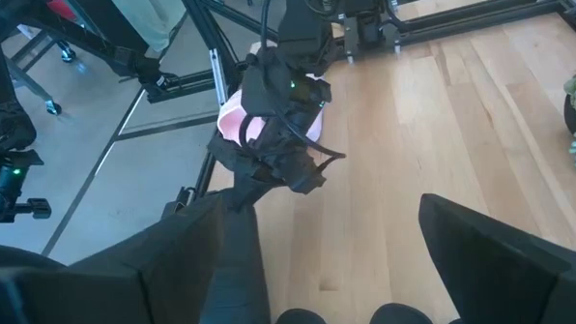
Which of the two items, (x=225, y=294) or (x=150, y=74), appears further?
(x=150, y=74)

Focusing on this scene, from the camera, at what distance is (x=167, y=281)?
0.074 metres

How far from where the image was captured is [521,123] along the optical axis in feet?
1.599

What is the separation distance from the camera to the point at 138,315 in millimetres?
63

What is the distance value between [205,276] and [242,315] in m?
0.313

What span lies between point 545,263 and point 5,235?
2702 mm

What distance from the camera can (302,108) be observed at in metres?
0.375

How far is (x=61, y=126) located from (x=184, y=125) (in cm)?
142.8

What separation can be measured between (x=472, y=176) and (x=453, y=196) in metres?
0.045

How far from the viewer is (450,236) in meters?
0.087

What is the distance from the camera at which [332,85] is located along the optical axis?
0.709 m

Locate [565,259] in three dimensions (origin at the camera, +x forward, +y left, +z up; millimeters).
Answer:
(61, -56, -20)

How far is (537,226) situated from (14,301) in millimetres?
497

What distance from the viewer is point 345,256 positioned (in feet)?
1.462

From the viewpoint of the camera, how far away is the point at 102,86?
297.1cm

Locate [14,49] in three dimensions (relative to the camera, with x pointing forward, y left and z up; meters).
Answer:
(2.635, 2.295, 0.942)

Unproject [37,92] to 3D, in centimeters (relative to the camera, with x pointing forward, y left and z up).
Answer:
(268.8, 215.5, 59.8)

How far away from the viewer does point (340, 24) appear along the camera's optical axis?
80.3cm

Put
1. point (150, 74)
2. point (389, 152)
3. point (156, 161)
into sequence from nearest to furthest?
point (389, 152), point (150, 74), point (156, 161)

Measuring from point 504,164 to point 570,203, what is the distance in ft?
0.297

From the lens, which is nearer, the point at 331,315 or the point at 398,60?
the point at 331,315

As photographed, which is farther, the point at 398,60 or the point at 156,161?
the point at 156,161

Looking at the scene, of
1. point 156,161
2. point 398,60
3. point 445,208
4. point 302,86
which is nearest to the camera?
point 445,208
